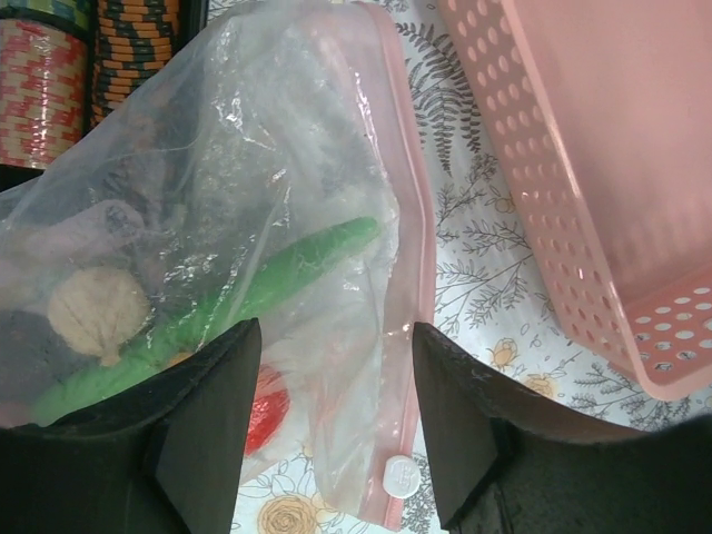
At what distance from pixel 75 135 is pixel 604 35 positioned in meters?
0.32

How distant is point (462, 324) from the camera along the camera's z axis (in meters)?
0.32

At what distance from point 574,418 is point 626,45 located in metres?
0.32

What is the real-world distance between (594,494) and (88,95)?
0.28m

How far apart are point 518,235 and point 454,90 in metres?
0.10

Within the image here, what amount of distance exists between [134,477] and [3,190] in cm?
25.2

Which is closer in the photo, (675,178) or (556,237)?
(556,237)

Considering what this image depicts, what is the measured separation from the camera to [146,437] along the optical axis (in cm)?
6.5

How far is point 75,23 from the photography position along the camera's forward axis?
0.23 metres

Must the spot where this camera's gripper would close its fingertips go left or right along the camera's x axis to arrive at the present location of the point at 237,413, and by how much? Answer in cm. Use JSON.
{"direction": "left", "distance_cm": 2.3}

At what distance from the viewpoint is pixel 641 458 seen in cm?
4.3

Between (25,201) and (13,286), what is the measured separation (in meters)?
0.05

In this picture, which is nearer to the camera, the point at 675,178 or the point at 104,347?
the point at 104,347

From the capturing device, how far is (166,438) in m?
0.07

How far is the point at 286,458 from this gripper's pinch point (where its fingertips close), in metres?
0.20

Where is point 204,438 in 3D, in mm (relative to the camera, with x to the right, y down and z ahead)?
(-30, 34, 92)

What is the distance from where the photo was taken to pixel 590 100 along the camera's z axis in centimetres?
31.1

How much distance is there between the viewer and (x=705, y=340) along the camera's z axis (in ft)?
0.89

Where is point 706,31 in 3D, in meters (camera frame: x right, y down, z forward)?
(0.228, -0.153, 0.316)

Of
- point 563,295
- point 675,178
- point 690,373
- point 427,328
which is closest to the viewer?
point 427,328

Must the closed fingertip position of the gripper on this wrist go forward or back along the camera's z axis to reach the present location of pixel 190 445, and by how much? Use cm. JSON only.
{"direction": "back", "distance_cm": 6.5}

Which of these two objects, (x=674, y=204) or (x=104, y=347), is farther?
(x=674, y=204)

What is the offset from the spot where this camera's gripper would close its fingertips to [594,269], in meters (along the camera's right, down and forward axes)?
(0.128, -0.019, 0.096)

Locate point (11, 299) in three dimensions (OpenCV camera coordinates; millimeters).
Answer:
(-197, 19, 265)

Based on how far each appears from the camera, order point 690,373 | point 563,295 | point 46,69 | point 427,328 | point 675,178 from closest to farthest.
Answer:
point 427,328
point 46,69
point 690,373
point 563,295
point 675,178

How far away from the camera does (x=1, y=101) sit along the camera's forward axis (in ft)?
0.73

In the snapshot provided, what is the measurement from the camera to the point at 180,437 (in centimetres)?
7.9
